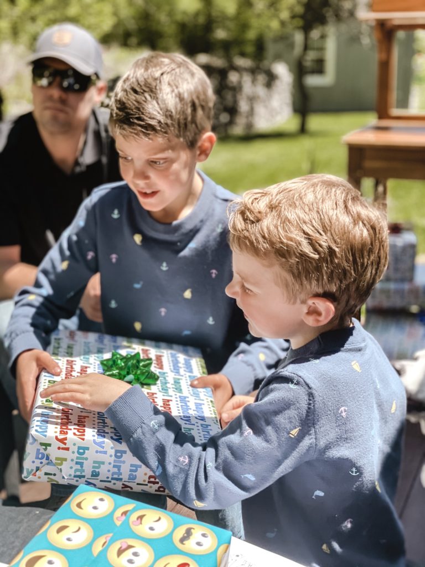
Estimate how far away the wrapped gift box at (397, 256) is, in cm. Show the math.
Endpoints: (404, 226), (397, 282)
True size ≈ 28.5 cm
Size in pixels = √((404 - 397)² + (282 - 226)²) = 56 px
Focal length ≈ 640 px
Depth = focal length × true size / size in pixels = 640 × 28.5 / 56 = 325.7 cm
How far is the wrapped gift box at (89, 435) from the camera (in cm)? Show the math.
Endpoints: (29, 427), (220, 427)
True size ≈ 35.1 cm
Size in pixels = 220 - 29 = 191 px
Depth = focal length × true size / size in pixels = 640 × 35.1 / 191 = 117.6 cm
